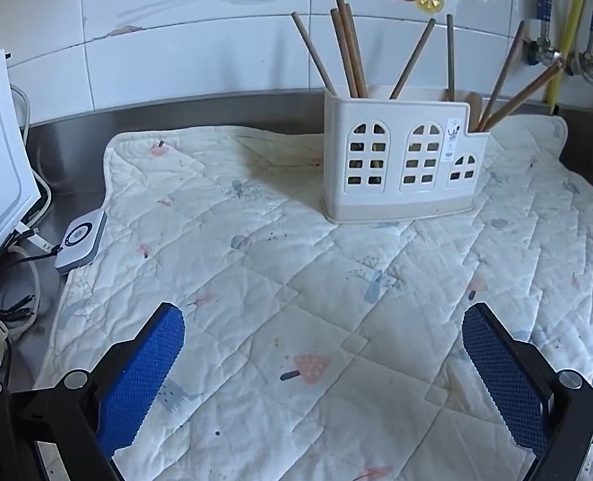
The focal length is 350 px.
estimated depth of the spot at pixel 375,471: 17.6 centimetres.
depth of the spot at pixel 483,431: 18.6 centimetres.
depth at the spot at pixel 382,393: 22.2 centimetres.
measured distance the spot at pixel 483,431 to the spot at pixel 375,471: 8.0 centimetres.
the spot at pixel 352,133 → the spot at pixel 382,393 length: 23.8 centimetres.
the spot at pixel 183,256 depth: 34.4 centimetres.
